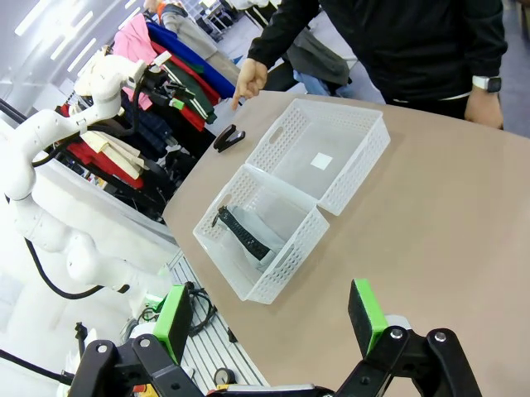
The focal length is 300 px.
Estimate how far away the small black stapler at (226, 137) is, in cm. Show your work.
Real size ≈ 10.3 cm
Endpoints: (213, 147), (238, 130)
Size in the image = √((238 - 213)² + (147 - 130)²) = 30 px
Distance = focal length × real size / size in the image = 300 × 10.3 / 30 = 103.0 cm
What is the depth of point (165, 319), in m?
0.106
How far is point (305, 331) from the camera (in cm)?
47.7
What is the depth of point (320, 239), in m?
0.557
